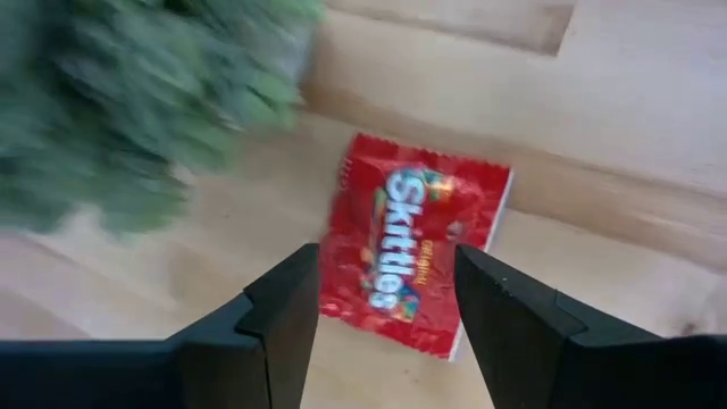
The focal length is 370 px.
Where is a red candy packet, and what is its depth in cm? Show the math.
Location: (420, 198)
Edges: (383, 335), (431, 153)
Span in the image = √((431 - 383)² + (335 - 153)²) = 188 px
Real span ≈ 8.1 cm
Distance = focal length · real span / span in the image = 370 · 8.1 / 188 = 15.9 cm
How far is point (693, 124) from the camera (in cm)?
12.2
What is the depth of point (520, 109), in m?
0.139
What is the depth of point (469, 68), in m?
0.143
